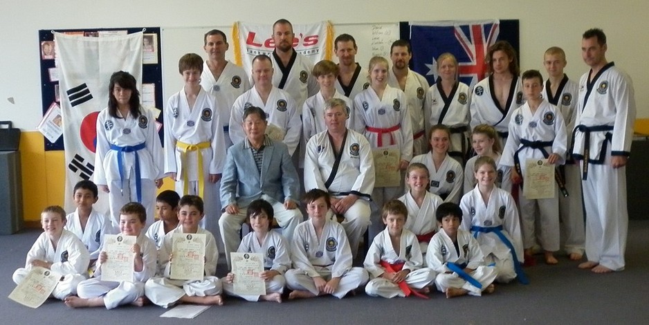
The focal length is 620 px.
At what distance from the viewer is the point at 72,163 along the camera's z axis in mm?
6395

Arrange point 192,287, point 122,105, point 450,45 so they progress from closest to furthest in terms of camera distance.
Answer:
point 192,287 < point 122,105 < point 450,45

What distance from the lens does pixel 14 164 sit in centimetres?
626

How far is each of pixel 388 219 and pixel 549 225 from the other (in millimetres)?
1447

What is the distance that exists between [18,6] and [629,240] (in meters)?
6.34

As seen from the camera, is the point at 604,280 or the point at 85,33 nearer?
the point at 604,280

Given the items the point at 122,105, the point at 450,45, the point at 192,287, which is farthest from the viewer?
the point at 450,45

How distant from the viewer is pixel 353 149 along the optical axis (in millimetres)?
4473

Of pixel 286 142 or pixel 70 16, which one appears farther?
pixel 70 16

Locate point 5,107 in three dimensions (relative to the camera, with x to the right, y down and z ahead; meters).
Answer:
(-3.33, -0.57, 6.45)

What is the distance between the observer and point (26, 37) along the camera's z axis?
6.43 meters

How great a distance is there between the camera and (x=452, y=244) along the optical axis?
395 centimetres

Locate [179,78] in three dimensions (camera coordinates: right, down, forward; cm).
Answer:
(-150, -87, 641)

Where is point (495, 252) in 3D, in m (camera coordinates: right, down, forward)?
(1.15, 0.60, 4.15)

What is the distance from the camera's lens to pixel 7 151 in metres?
6.27

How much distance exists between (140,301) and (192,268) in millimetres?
359

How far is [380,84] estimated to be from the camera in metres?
4.77

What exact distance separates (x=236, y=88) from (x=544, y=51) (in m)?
3.26

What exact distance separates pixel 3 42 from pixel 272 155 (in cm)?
379

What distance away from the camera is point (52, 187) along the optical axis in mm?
6508

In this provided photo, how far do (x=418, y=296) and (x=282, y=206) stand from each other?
1161 mm

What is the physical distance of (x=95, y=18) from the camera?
6.39m

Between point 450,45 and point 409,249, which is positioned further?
point 450,45
